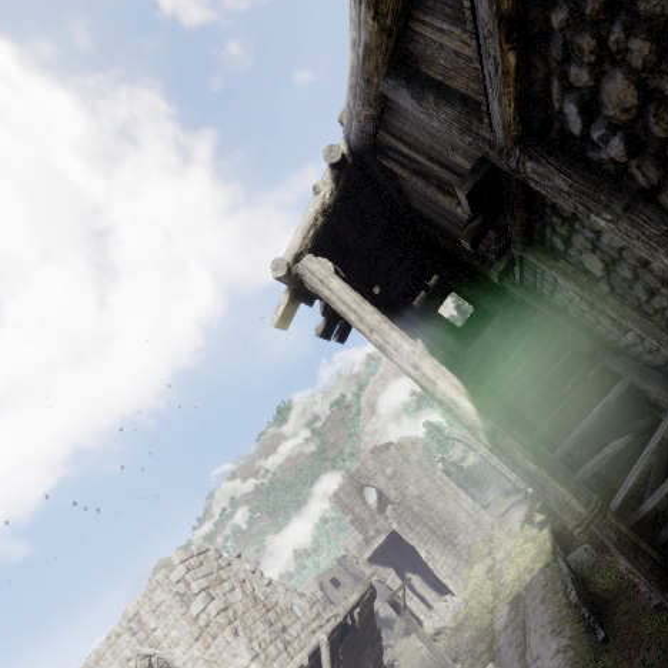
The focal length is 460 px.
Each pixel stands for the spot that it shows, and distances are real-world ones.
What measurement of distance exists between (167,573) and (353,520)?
2464 cm

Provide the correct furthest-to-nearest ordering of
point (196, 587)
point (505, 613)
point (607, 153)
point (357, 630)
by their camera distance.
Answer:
point (505, 613) → point (357, 630) → point (196, 587) → point (607, 153)

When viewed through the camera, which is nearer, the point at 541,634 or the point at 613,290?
the point at 613,290

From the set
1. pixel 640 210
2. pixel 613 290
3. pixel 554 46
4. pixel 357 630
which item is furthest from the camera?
pixel 357 630

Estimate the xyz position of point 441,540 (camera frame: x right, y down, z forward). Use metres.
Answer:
(8.09, 15.45, 33.59)

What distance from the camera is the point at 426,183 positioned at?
6270 mm

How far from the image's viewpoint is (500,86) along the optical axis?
282cm

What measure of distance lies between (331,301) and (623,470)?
37.1 feet

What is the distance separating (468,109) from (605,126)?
4.05 ft

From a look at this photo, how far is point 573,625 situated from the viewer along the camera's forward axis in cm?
1520

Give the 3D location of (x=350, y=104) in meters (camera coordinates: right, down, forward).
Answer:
(0.19, -2.59, 5.29)

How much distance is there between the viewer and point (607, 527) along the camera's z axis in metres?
4.97

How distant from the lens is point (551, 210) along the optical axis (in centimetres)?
430

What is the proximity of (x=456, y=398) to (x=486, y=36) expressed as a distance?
4196 millimetres

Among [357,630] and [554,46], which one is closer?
[554,46]

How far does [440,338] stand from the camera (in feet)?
34.8

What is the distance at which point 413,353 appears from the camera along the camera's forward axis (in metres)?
6.20

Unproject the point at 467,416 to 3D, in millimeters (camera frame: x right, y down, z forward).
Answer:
(1695, 1046, 5750)

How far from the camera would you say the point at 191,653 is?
13.9 metres

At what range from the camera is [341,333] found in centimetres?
1075

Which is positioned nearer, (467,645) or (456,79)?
(456,79)

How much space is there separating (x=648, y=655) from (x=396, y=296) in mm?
11217

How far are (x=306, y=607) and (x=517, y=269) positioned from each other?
15.9m
